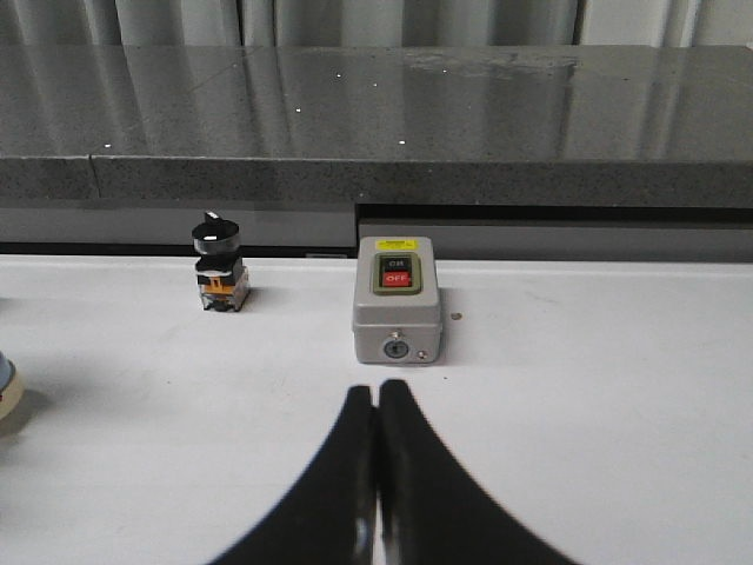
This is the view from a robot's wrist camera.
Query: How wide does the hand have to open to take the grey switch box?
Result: About 57 mm.
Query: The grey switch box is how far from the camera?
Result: About 376 mm.
